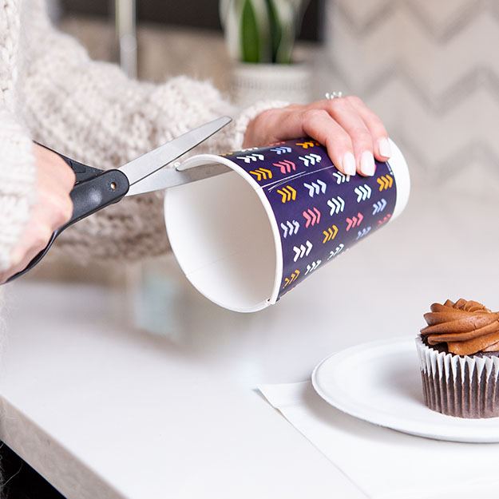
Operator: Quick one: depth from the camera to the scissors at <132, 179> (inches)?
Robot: The depth of the scissors at <132, 179> is 30.4 inches.
